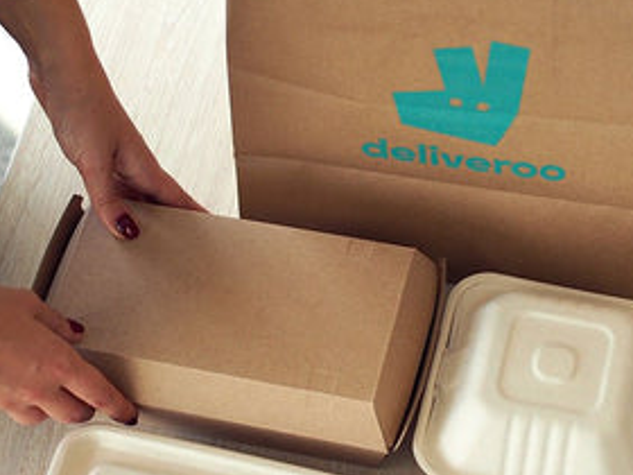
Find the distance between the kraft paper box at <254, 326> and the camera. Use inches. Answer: Approx. 43.9 in.
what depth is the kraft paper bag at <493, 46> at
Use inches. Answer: Approx. 42.2 in.
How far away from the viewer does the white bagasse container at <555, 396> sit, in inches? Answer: Approx. 43.8 in.
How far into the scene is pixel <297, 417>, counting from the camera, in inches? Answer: Approx. 43.7 in.
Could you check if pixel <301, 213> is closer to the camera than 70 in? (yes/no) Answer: Yes.
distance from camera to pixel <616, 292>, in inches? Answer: Approx. 46.9 in.
